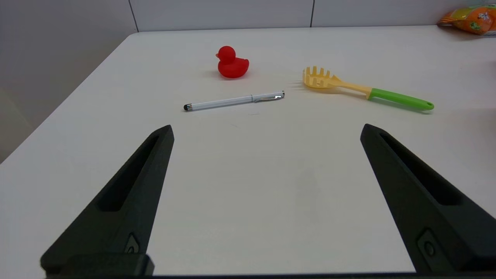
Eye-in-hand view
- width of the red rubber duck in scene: 35 mm.
